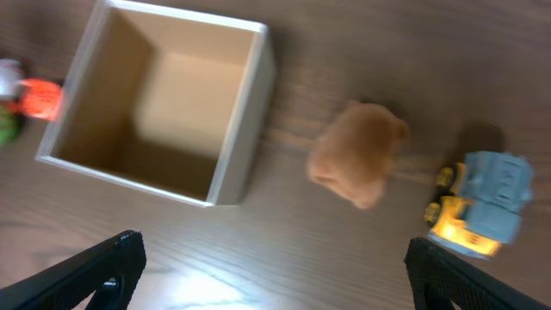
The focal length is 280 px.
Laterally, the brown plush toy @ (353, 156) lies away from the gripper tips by 7.6 cm to the right.
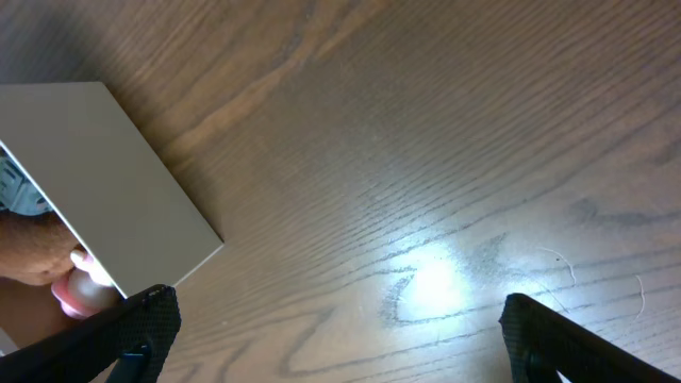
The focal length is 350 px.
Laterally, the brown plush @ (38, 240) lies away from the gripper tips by 26.2 cm to the left.
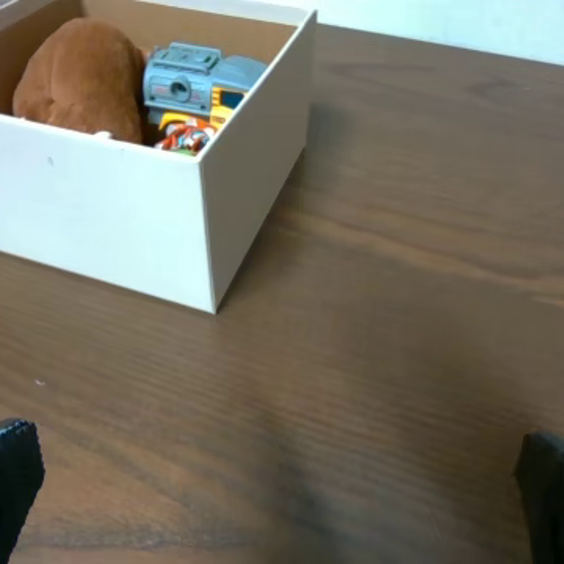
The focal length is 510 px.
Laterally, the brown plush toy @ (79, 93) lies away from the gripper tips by 12.1 cm to the left.
